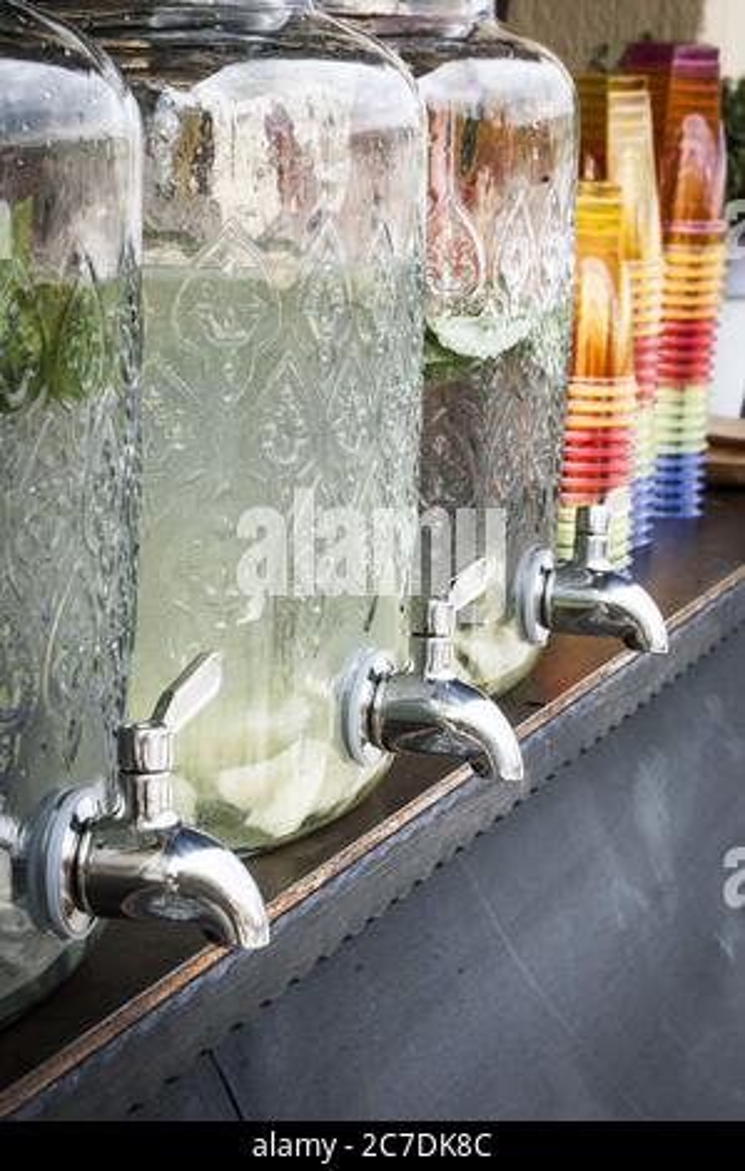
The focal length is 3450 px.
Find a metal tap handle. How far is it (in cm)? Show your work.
Pixel: (160, 746)
Edge pixels: (135, 823), (200, 656)
Apparent span = sqrt((200 - 135)**2 + (823 - 656)**2) = 179 px
True span ~ 5.1 cm
Distance from the camera = focal length * true span / apparent span = 3450 * 5.1 / 179 = 98.3 cm
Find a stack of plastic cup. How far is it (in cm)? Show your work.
Pixel: (639, 245)
Edge pixels: (619, 75), (649, 539)
Apparent span = sqrt((649 - 619)**2 + (539 - 75)**2) = 465 px
True span ~ 21.3 cm
Distance from the camera = focal length * true span / apparent span = 3450 * 21.3 / 465 = 158.0 cm
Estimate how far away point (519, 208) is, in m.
1.30
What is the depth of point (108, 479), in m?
1.02
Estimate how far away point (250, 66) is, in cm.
108.6
